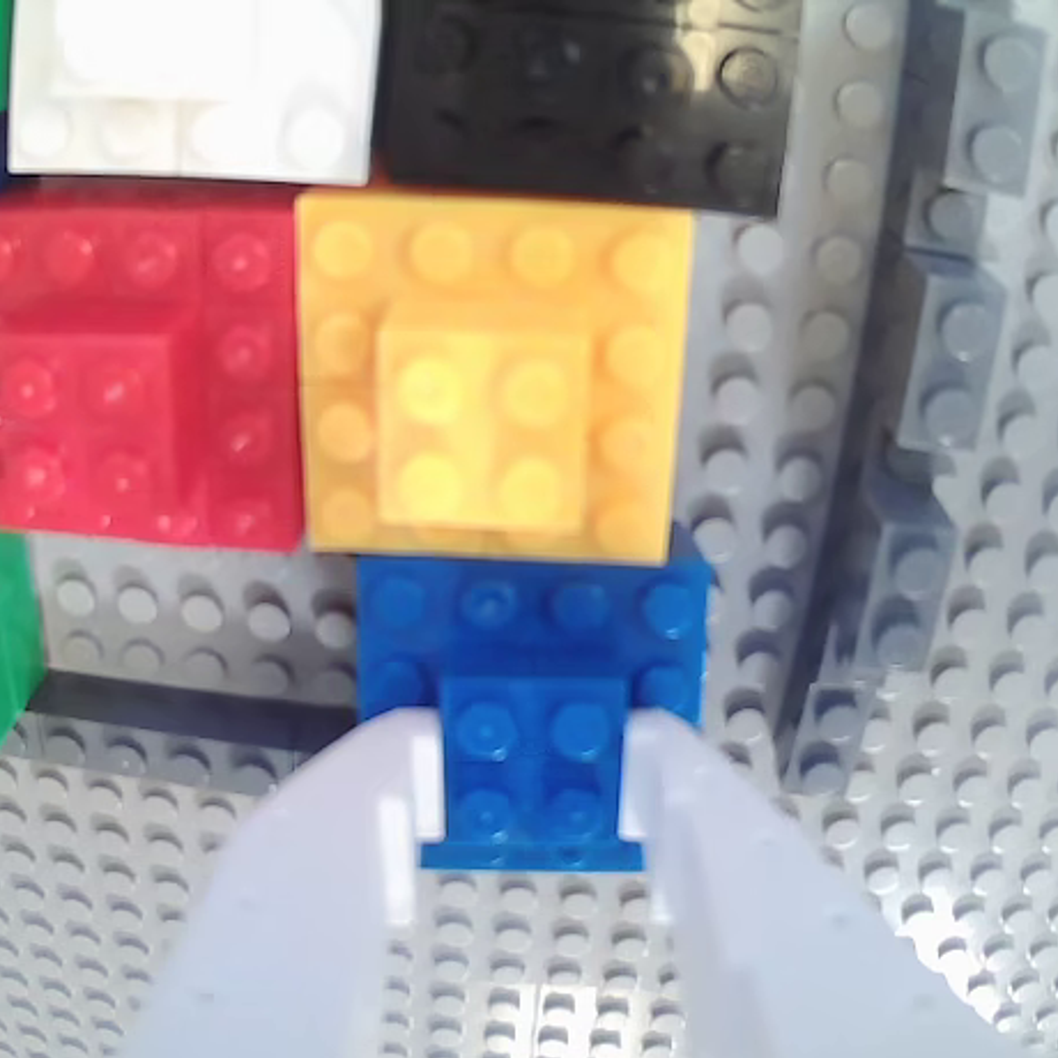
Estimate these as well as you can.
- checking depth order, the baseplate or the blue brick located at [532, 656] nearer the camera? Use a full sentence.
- Comparing the baseplate with the blue brick located at [532, 656], the nearer to the camera is the blue brick.
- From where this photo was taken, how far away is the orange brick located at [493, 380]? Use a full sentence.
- In camera coordinates, the orange brick located at [493, 380] has a depth of 9.7 centimetres.
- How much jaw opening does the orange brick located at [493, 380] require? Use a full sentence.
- The real-world width of the orange brick located at [493, 380] is close to 3.2 centimetres.
